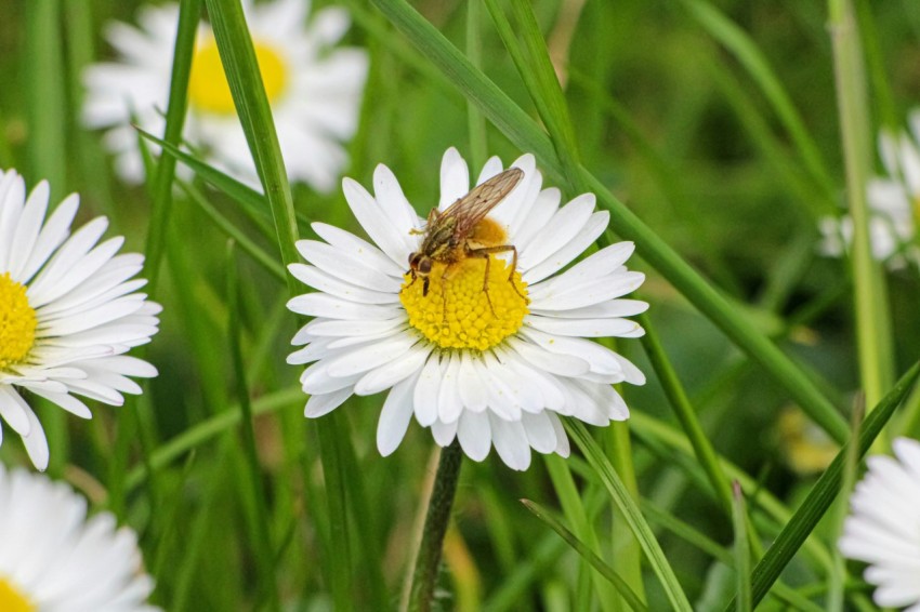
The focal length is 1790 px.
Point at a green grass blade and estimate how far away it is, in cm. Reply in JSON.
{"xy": [685, 413], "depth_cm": 11.0}
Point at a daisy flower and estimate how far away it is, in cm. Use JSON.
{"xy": [463, 320], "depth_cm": 10.3}
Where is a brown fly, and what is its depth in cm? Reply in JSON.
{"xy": [467, 231], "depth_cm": 10.7}
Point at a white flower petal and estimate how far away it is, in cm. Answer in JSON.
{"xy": [395, 416], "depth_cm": 9.8}
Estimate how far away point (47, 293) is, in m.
0.106
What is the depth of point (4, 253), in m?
0.107
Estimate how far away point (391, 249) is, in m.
0.108
